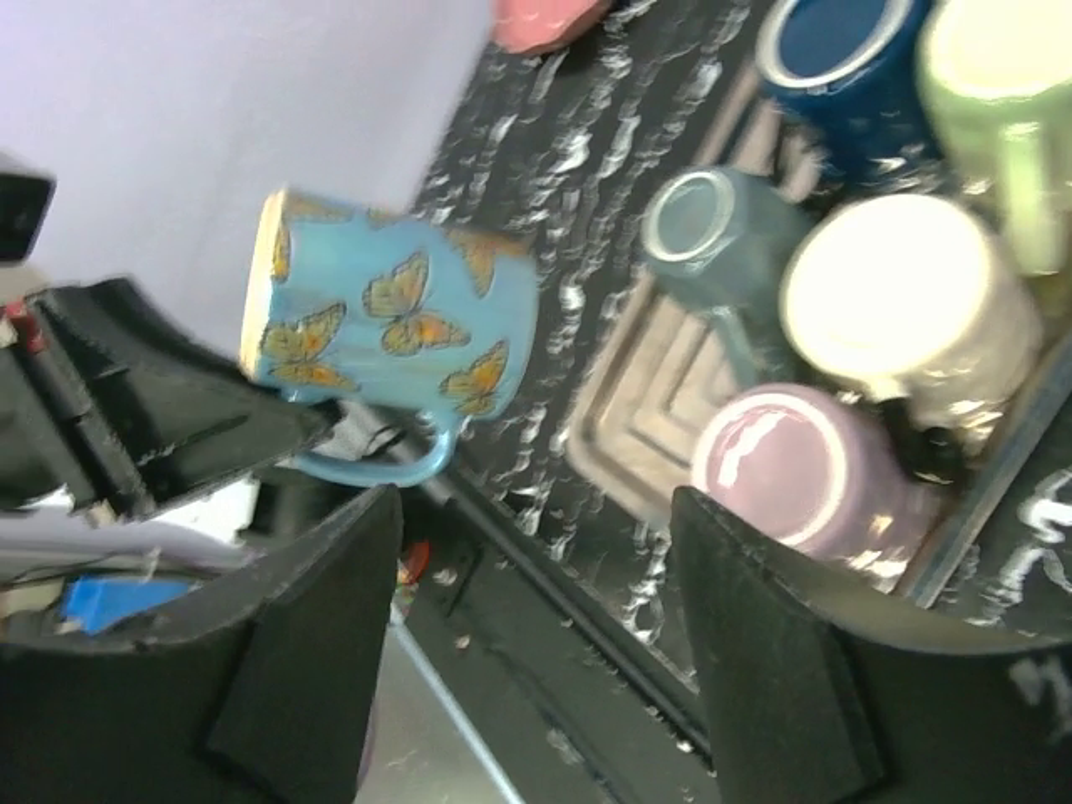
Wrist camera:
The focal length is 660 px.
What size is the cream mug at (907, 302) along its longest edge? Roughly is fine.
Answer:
5 inches.
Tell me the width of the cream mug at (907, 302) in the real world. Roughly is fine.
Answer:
3 inches.
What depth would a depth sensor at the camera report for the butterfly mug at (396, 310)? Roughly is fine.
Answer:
10 inches.
